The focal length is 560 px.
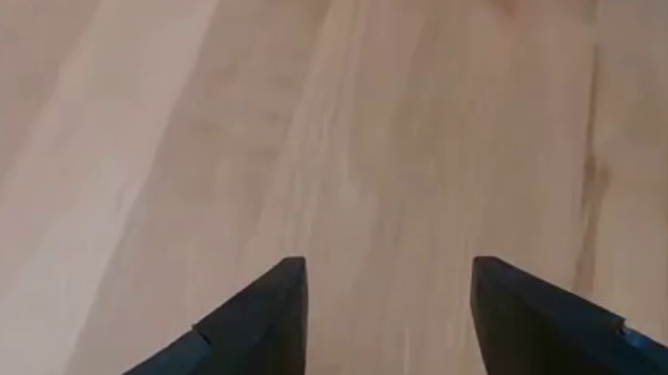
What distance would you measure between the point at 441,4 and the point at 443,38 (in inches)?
0.81

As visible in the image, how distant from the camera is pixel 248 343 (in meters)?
0.07

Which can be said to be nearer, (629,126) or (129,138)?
(129,138)

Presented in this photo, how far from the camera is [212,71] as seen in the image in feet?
0.79

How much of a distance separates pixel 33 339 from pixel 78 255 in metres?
0.03

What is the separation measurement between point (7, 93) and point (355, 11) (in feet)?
0.51

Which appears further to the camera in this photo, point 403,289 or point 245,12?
point 245,12

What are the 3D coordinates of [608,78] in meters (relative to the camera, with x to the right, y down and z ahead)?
(0.143, -0.057, 0.289)

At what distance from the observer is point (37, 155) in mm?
213

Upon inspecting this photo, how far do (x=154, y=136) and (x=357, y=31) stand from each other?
0.11m

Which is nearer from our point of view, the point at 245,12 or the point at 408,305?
the point at 408,305

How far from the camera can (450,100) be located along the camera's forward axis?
263mm

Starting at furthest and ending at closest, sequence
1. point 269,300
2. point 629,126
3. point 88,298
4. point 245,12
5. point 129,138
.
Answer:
1. point 629,126
2. point 245,12
3. point 129,138
4. point 88,298
5. point 269,300

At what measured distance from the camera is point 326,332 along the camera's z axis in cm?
21.3

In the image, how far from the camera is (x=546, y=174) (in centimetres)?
26.0

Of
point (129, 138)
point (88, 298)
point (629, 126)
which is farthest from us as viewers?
point (629, 126)

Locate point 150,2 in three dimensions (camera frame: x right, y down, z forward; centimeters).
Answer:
(-8.1, -8.1, 24.7)

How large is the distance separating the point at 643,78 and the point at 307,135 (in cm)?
18.8

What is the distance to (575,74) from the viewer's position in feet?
0.94

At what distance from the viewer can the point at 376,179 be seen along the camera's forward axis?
240mm

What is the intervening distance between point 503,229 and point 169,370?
20.5 cm

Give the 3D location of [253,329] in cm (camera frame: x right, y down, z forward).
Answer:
(-1.1, 1.9, 7.4)

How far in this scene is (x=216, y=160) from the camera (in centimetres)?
22.8
